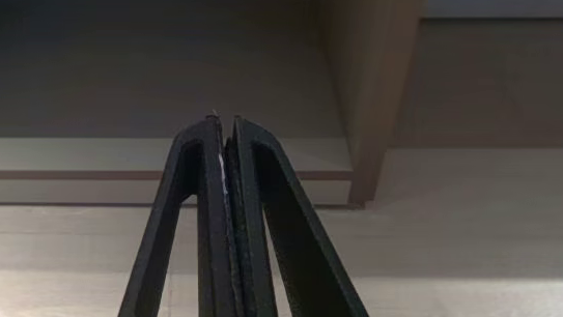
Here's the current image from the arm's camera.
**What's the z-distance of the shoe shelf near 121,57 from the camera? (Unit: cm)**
Around 114.0 cm.

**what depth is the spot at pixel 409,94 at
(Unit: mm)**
Around 1238 mm.

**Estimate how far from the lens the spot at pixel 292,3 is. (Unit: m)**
Around 1.293 m.

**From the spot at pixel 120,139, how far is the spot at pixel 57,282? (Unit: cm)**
Around 23.7 cm.

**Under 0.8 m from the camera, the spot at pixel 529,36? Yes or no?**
No.

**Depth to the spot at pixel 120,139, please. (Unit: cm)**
Around 99.7 cm.

